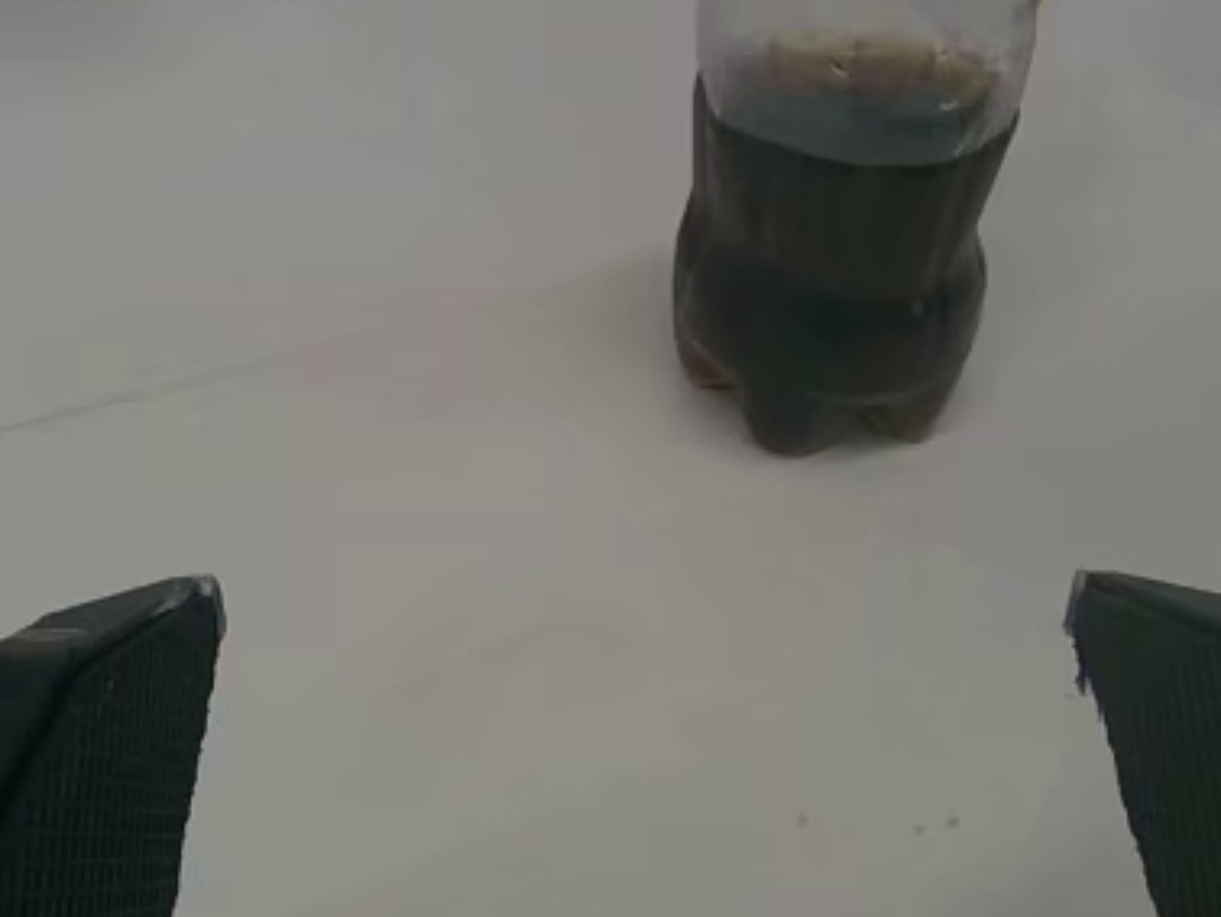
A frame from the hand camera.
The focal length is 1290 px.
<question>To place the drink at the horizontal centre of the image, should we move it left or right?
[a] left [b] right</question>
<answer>[a] left</answer>
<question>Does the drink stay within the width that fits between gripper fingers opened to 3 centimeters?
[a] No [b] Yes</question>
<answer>[a] No</answer>
